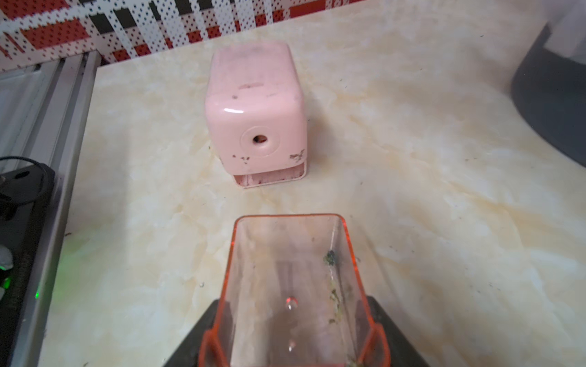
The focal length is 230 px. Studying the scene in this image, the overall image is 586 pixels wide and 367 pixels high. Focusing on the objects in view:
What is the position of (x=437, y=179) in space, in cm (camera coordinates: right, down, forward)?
(11.0, -0.3, 17.7)

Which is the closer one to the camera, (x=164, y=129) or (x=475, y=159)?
(x=475, y=159)

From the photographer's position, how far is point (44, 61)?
1.045 ft

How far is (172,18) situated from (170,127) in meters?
0.213

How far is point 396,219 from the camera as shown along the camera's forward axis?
0.161 m

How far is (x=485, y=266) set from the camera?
140mm

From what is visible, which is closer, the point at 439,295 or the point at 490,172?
the point at 439,295

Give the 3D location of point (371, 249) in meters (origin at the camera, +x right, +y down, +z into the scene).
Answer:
(0.051, 0.040, 0.150)

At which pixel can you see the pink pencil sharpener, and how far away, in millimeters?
[257, 114], 118 millimeters

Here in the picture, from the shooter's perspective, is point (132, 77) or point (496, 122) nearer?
point (496, 122)

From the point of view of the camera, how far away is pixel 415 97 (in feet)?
0.762

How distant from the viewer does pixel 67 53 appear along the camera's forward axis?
0.323m

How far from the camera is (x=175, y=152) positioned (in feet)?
0.689

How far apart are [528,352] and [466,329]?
0.028 metres

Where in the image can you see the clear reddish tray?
[244, 286]

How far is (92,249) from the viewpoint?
0.529 ft

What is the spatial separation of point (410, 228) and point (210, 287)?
13.5cm

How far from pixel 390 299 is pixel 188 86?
279mm

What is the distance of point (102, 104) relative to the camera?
0.259 meters
